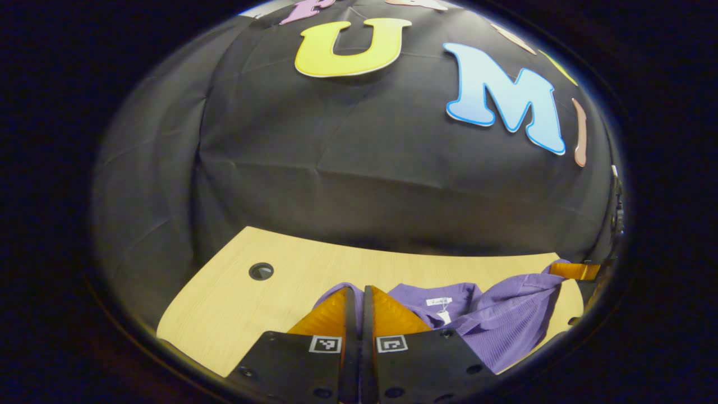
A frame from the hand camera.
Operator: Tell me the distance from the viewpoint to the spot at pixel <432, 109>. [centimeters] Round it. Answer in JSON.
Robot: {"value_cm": 35}
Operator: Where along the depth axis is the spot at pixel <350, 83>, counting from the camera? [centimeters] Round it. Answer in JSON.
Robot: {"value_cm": 37}
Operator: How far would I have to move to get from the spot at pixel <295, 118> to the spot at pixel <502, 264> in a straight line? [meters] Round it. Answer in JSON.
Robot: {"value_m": 0.77}
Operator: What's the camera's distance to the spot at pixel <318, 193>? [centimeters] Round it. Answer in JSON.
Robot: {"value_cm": 50}
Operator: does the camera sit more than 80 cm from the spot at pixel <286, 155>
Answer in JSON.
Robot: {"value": false}
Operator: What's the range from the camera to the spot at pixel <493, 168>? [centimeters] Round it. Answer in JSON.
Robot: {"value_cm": 35}
